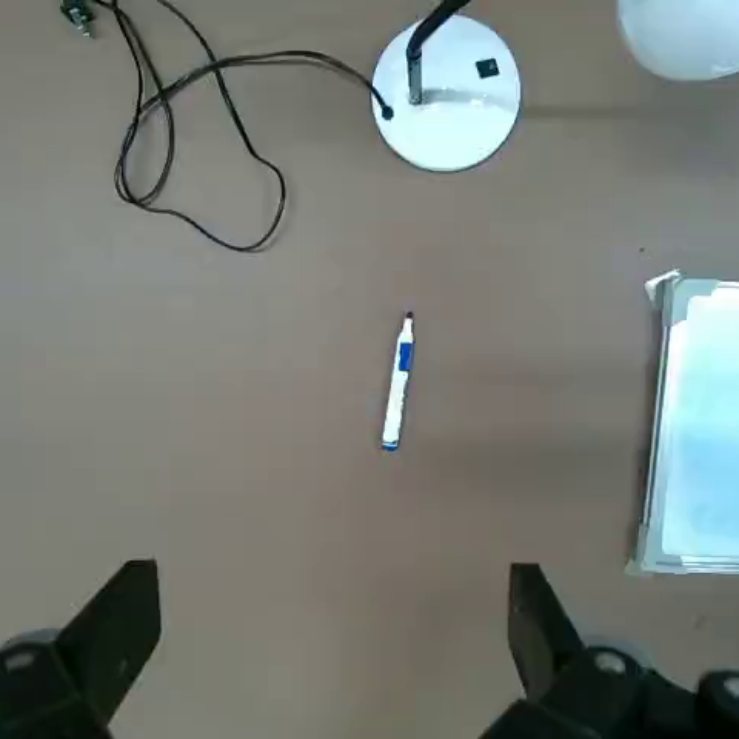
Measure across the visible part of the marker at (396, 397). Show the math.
Real size: about 13.8 cm
Edge pixels: (389, 450), (409, 313)
Size in pixels = sqrt((409 - 389)^2 + (450 - 313)^2) = 138 px
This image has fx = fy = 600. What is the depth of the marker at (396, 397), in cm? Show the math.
Distance = focal length * real size / size in pixels = 600 * 13.8 / 138 = 60.0 cm
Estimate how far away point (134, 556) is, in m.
0.615
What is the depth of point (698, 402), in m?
0.587
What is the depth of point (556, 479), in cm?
60.9
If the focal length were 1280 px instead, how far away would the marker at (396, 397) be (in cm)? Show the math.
Distance = focal length * real size / size in pixels = 1280 * 13.8 / 138 = 128.0 cm
